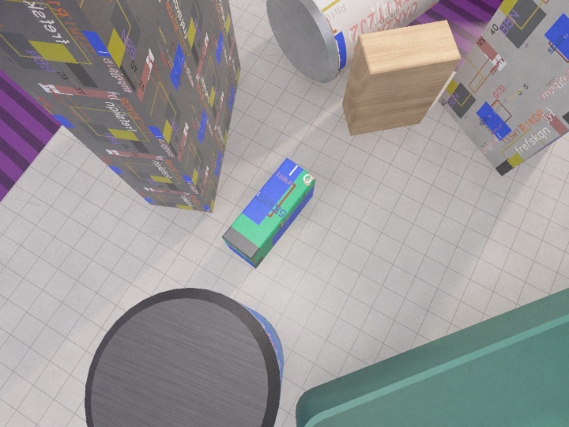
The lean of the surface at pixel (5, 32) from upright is 0°.
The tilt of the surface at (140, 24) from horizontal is 90°.
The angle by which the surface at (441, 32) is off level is 0°.
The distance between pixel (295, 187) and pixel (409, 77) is 9.1cm.
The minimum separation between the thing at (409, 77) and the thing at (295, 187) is 5.4cm.
